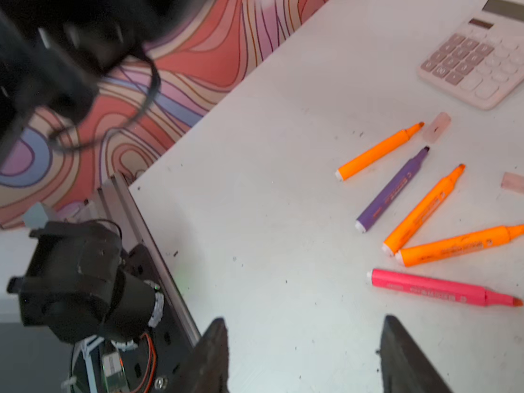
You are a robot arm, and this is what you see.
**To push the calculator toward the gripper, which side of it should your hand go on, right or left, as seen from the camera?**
Right.

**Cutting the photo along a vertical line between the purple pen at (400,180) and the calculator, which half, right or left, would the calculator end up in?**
Right.

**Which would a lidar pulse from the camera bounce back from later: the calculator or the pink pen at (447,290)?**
The calculator.

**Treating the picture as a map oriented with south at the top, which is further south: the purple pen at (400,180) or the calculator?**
The calculator.

